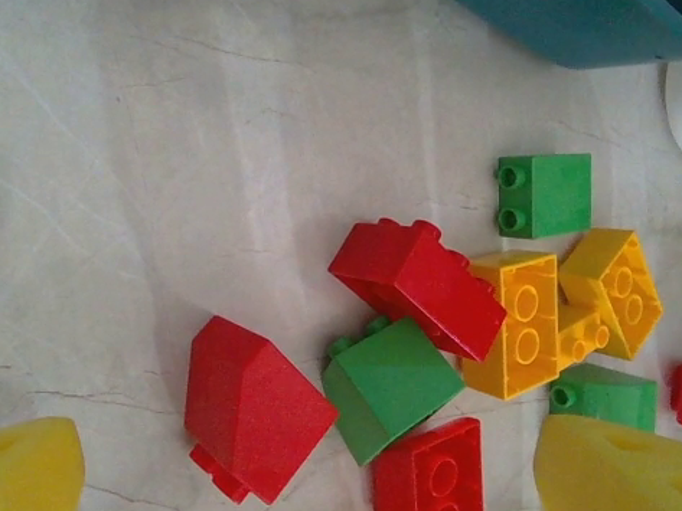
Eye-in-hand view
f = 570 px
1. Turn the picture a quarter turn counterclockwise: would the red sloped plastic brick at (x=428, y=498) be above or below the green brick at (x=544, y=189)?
below
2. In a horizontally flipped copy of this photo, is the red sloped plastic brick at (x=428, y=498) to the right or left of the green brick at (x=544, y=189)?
right
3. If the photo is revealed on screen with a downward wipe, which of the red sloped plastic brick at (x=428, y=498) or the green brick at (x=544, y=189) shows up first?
the green brick
